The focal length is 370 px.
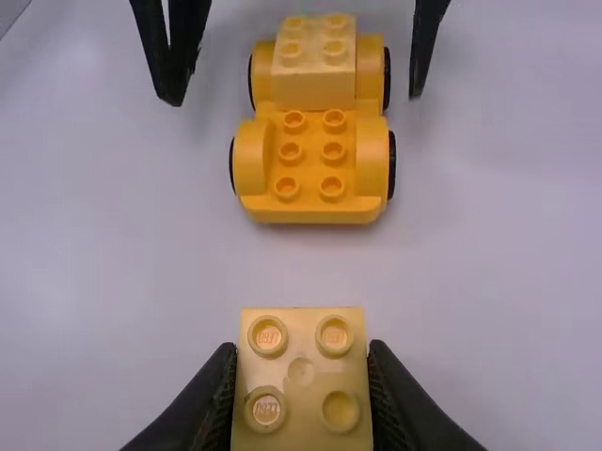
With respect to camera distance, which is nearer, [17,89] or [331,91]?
[331,91]

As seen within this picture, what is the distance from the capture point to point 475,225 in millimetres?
141

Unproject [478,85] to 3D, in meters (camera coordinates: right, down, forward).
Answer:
(0.084, -0.069, 0.174)

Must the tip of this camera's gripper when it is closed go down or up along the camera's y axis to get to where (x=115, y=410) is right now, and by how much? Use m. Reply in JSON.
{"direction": "down", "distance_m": 0.027}

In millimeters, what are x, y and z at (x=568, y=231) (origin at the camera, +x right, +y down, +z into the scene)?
(99, 1, 136)

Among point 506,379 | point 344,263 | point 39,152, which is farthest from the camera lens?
point 39,152

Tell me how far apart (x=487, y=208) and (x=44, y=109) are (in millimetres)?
231

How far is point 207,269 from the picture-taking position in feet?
0.477

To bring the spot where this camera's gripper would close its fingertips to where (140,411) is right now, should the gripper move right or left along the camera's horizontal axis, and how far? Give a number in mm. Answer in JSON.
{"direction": "left", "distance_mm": 55}

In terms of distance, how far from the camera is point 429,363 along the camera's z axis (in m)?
0.120

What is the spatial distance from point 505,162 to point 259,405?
0.135m

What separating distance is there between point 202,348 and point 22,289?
85 mm

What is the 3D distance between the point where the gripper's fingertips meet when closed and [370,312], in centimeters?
4.3

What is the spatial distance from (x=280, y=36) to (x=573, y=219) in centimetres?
13.4

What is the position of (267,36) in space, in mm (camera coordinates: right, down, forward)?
(-20, -111, 210)

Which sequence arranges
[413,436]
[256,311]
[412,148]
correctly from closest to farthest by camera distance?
[413,436] → [256,311] → [412,148]

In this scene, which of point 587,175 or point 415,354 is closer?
point 415,354

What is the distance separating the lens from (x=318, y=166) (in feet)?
0.449

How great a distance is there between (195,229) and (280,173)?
0.046m

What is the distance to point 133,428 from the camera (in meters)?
0.121

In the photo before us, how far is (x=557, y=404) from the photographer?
11.1 cm

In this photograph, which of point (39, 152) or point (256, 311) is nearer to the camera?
point (256, 311)

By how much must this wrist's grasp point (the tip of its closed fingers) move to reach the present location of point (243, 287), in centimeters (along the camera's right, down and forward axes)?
(-2.3, -1.3, 4.5)

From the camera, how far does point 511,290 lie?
12.8cm

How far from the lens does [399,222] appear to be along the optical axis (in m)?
0.145

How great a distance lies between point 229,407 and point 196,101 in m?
0.158

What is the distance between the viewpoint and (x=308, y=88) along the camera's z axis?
141 mm
